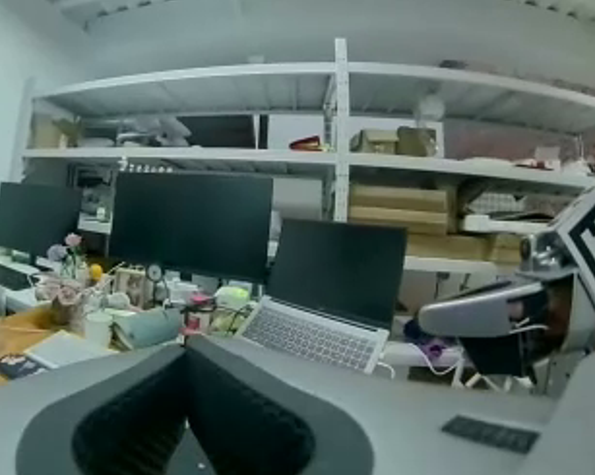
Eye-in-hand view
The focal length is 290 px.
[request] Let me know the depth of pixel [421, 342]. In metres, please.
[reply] 1.428m.
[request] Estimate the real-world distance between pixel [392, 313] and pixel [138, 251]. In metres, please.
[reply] It comes to 0.836m.
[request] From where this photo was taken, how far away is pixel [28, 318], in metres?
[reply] The depth is 0.634m.
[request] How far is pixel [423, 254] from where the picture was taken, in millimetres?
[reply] Pixel [423, 254] sits about 1329mm away.
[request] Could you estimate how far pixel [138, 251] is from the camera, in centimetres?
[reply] The depth is 96.4cm.
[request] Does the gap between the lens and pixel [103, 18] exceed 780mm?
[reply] Yes
